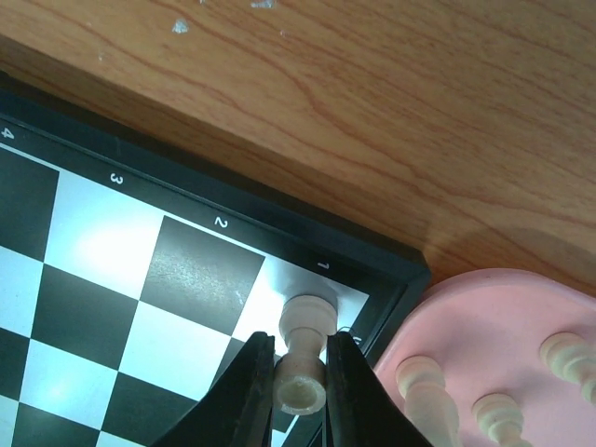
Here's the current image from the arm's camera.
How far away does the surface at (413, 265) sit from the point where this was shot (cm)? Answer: 10.6
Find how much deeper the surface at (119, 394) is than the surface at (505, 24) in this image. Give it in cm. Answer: 3.4
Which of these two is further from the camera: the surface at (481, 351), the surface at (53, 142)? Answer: surface at (481, 351)
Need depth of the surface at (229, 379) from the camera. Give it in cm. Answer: 6.6
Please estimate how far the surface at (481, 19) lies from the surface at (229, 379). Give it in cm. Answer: 10.7
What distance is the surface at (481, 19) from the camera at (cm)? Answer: 9.6
